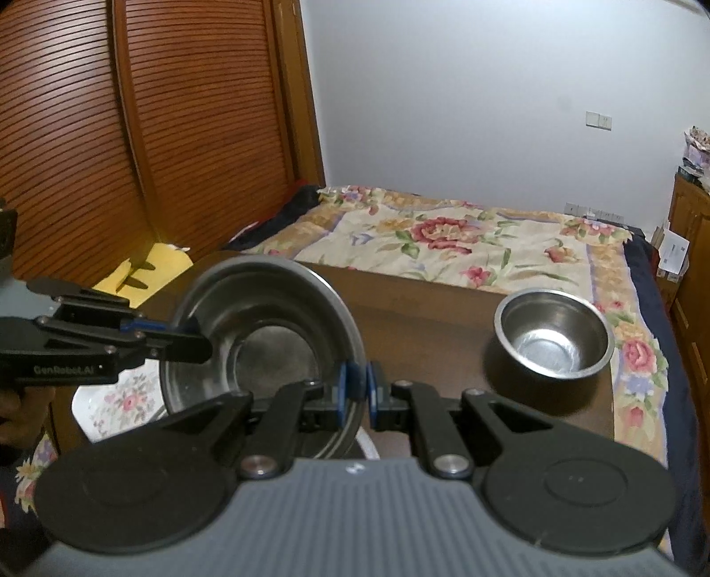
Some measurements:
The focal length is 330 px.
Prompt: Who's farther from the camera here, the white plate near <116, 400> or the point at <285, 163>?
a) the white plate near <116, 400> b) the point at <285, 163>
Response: b)

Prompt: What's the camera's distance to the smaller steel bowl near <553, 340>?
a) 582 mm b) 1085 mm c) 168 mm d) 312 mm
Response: d)

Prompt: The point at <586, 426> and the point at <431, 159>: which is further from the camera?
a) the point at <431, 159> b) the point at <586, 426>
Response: a)

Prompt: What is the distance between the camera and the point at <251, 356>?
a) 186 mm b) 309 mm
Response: a)

